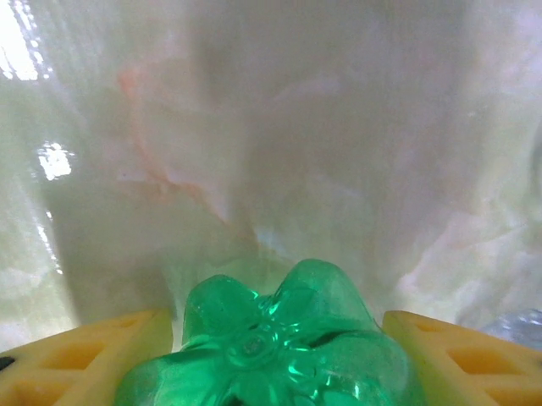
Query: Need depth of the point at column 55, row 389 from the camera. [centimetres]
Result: Approx. 6 centimetres
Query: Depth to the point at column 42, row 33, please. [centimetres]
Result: Approx. 6 centimetres
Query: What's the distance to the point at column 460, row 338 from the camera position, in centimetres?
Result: Approx. 7 centimetres
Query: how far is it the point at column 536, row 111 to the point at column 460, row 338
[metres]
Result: Approx. 0.08 metres
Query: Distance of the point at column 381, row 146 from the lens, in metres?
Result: Approx. 0.09 metres
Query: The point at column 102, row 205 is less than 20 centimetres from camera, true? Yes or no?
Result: Yes
